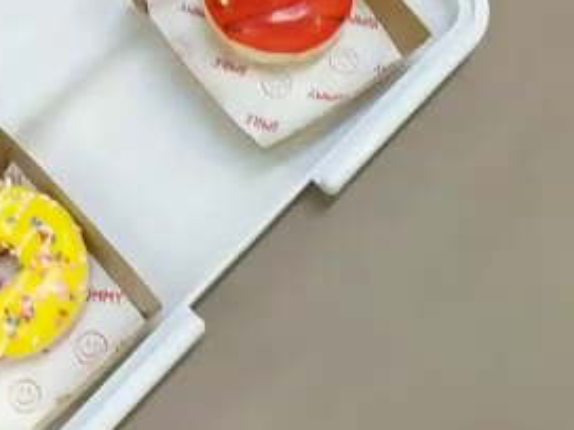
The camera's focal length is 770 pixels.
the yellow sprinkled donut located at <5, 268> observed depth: 40.7 centimetres
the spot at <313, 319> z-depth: 41.7 centimetres
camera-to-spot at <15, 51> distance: 45.2 centimetres
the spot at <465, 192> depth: 44.7 centimetres
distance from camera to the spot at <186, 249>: 41.8 centimetres
